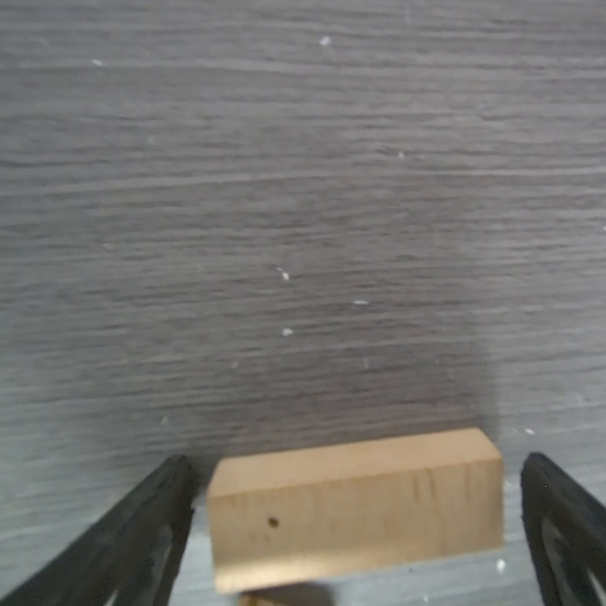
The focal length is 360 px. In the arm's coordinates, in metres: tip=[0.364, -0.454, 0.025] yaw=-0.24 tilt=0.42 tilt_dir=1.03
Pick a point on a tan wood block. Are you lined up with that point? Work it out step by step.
Tan wood block: at (357, 506)
Going straight down, the gripper lands at: (346, 481)
Gap right in the image ≈ 0.002 m
Gap up in the image ≈ -0.003 m
Image right, in the arm's axes = (cos(yaw), sin(yaw)) = (cos(-0.24), sin(-0.24)) = (0.971, -0.238)
Image up, in the arm's axes = (-sin(yaw), cos(yaw)) = (0.238, 0.971)
Move = gap right × image right + gap up × image up = 0.002 × (0.971, -0.238) + (-0.003) × (0.238, 0.971) = (0.001, -0.003) m
Goal = tip + move = (0.364, -0.454) + (0.001, -0.003) = (0.365, -0.457) m
Length of the move = √(0.001² + (-0.003)²) = 0.003 m
Lined up (within 0.02 m)? 0.003 < 0.02, so yes
